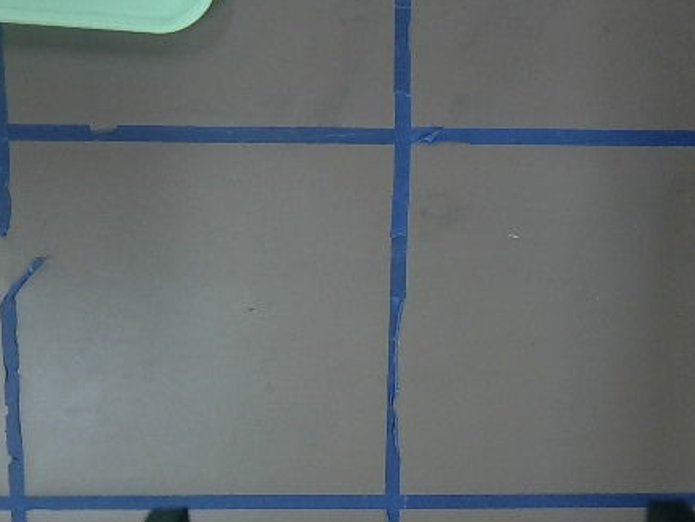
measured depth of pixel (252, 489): 48.8 cm
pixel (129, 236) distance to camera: 46.1 cm
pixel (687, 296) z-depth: 47.5 cm
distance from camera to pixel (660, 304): 47.6 cm
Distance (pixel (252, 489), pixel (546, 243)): 24.7 cm
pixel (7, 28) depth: 44.1 cm
